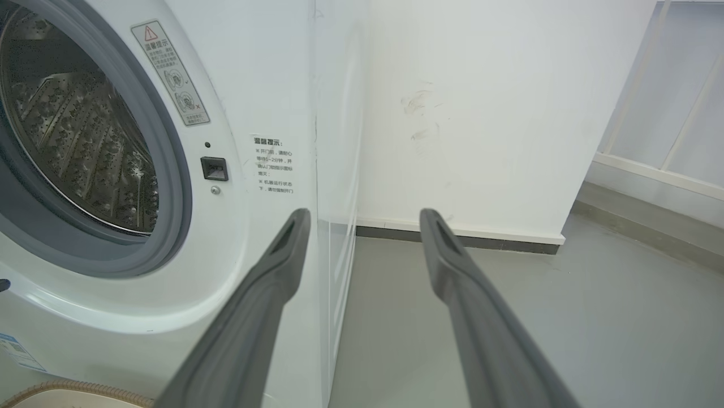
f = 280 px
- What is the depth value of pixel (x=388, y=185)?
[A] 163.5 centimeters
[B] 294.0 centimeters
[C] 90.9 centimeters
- C
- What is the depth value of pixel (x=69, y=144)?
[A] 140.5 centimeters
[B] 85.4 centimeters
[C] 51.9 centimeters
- C
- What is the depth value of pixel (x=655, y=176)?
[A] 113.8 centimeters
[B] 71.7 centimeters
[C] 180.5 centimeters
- A
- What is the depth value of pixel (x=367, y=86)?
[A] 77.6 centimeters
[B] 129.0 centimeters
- A
